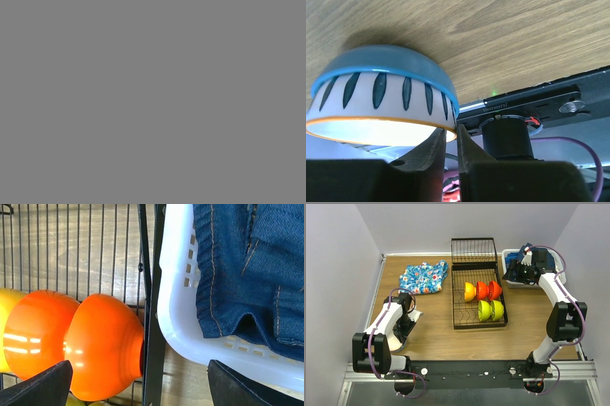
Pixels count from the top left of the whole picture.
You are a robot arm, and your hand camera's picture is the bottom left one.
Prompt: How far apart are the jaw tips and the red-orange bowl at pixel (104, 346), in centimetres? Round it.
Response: roughly 7 centimetres

